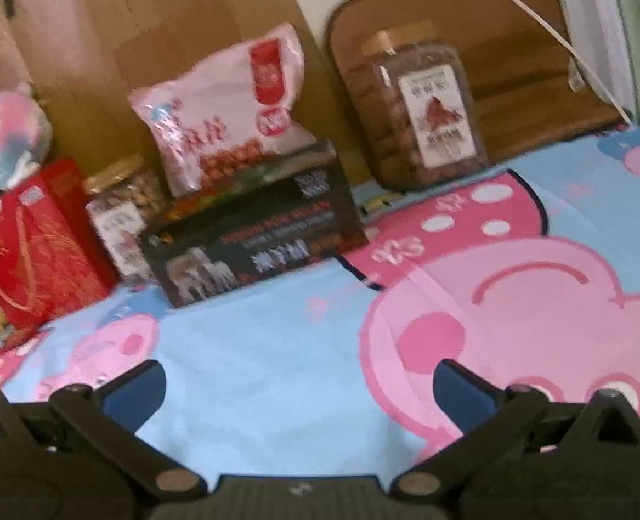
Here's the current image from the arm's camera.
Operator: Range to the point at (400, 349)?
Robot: 22.9 cm.
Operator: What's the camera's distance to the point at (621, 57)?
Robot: 39.7 cm.
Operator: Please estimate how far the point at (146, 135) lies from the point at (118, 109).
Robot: 5.9 cm.
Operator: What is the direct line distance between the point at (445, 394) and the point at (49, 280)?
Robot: 53.6 cm.
